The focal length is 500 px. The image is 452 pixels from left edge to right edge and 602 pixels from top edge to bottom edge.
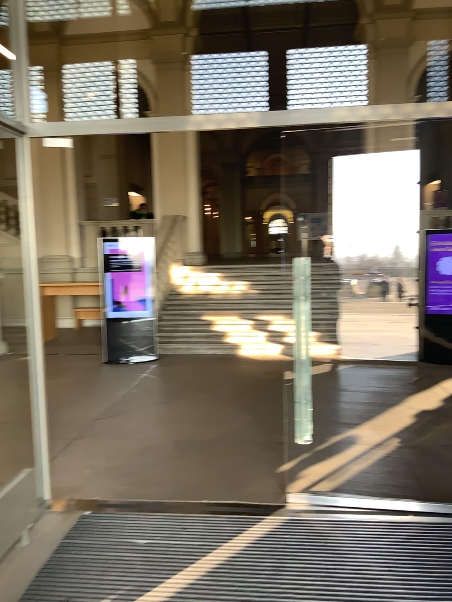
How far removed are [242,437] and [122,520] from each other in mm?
1467

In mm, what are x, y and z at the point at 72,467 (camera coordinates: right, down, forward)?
(-1103, 1261, 3631)

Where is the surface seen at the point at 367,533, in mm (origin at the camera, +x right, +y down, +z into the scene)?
(780, 1314, 2744)

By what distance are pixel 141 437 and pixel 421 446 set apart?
2255 mm

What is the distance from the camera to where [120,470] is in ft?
11.8

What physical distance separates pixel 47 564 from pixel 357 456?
7.39ft

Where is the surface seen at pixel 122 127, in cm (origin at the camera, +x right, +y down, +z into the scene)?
(-61, -100, 298)

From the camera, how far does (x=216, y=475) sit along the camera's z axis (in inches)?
137

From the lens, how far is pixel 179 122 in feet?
9.81

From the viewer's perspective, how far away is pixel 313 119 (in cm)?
273

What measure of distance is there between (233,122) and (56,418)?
3.20m

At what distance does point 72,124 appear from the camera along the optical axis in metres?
2.94

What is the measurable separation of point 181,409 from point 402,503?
2.48 metres

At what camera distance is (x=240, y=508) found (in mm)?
3051

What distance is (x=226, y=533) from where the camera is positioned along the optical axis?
2773mm

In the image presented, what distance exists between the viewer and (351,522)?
2.86 metres

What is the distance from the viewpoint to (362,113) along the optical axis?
8.98 ft
